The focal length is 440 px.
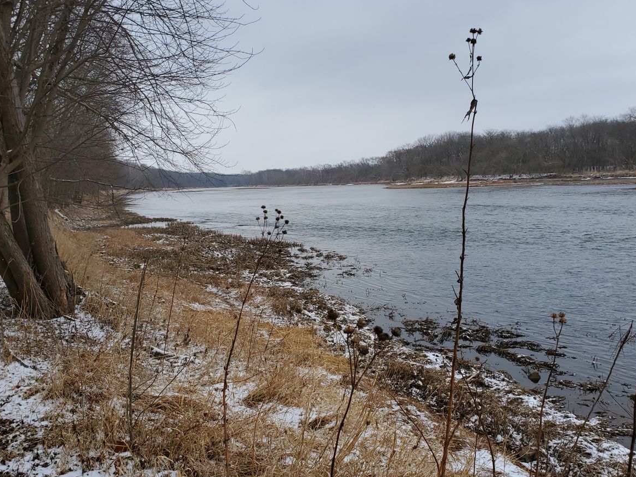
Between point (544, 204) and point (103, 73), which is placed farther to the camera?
point (544, 204)

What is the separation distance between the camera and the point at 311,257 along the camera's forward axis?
60.8 ft

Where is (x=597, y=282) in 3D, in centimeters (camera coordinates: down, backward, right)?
(128, -1308, 791)

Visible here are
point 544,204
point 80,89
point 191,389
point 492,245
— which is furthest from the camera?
point 544,204

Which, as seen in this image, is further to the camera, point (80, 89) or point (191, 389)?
point (80, 89)

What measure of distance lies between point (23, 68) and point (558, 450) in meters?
7.73

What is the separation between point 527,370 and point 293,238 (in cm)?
1828

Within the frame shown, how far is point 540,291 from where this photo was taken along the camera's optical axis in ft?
41.0

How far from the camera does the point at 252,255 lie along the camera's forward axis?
18464 mm

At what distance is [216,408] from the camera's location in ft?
12.0

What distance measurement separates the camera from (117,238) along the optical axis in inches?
857

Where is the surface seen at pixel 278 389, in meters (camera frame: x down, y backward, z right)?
(1.55, -4.47, -0.41)

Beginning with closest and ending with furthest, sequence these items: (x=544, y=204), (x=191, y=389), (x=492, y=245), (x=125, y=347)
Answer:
1. (x=191, y=389)
2. (x=125, y=347)
3. (x=492, y=245)
4. (x=544, y=204)

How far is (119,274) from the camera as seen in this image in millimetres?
11241

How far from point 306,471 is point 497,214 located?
31.4m

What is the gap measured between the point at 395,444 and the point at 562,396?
455cm

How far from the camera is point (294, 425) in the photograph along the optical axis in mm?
3738

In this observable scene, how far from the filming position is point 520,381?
7311 mm

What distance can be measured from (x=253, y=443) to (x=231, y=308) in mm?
7342

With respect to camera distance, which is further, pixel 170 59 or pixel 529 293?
pixel 529 293

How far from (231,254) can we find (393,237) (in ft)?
29.2

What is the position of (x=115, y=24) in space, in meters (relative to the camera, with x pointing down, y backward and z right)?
(-2.35, -4.92, -2.24)

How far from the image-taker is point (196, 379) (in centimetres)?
438
